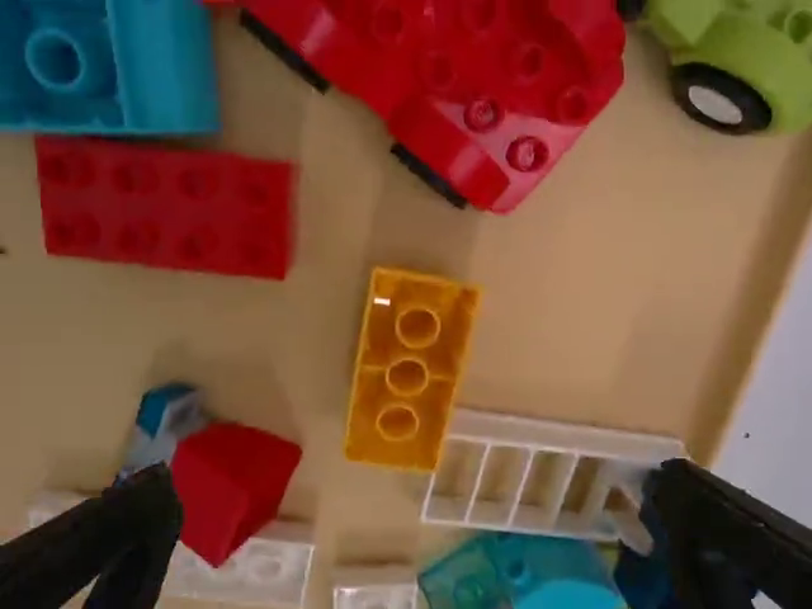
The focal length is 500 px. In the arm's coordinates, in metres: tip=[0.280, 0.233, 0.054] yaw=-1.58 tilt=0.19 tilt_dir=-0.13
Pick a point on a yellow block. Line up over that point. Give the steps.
Yellow block: at (419, 316)
Where the gripper would land: (414, 368)
Error right in the picture ≈ 0.002 m
Error up in the picture ≈ 0.017 m
Picture right, in the arm's axes = (cos(yaw), sin(yaw)) = (cos(-1.58), sin(-1.58)) = (-0.009, -1.000)
Picture up, in the arm's axes = (-sin(yaw), cos(yaw)) = (1.000, -0.009)
Move = error right × picture right + error up × picture up = 0.002 × (-0.009, -1.000) + 0.017 × (1.000, -0.009) = (0.017, -0.002) m
New position = tip + move = (0.280, 0.233) + (0.017, -0.002) = (0.297, 0.231) m
Length of the move = √(0.017² + (-0.002)²) = 0.017 m
Lined up before the move (within 0.02 m)? 0.017 < 0.02, so yes
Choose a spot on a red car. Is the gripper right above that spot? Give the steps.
Red car: at (484, 88)
Where the gripper would land: (414, 368)
Error right in the picture ≈ 0.017 m
Error up in the picture ≈ 0.079 m
Picture right, in the arm's axes = (cos(yaw), sin(yaw)) = (cos(-1.58), sin(-1.58)) = (-0.009, -1.000)
Picture up, in the arm's axes = (-sin(yaw), cos(yaw)) = (1.000, -0.009)
Move = error right × picture right + error up × picture up = 0.017 × (-0.009, -1.000) + 0.079 × (1.000, -0.009) = (0.079, -0.018) m
New position = tip + move = (0.280, 0.233) + (0.079, -0.018) = (0.359, 0.215) m
Length of the move = √(0.079² + (-0.018)²) = 0.081 m
Lined up (within 0.02 m)? 0.081 ≥ 0.02, so no
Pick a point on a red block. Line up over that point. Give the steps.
Red block: at (140, 203)
Where the gripper would land: (414, 368)
Error right in the picture ≈ -0.074 m
Error up in the picture ≈ 0.051 m
Picture right, in the arm's axes = (cos(yaw), sin(yaw)) = (cos(-1.58), sin(-1.58)) = (-0.009, -1.000)
Picture up, in the arm's axes = (-sin(yaw), cos(yaw)) = (1.000, -0.009)
Move = error right × picture right + error up × picture up = -0.074 × (-0.009, -1.000) + 0.051 × (1.000, -0.009) = (0.052, 0.074) m
New position = tip + move = (0.280, 0.233) + (0.052, 0.074) = (0.332, 0.307) m
Length of the move = √(0.052² + 0.074²) = 0.090 m
Lined up before the move (within 0.02 m)? 0.090 ≥ 0.02, so no
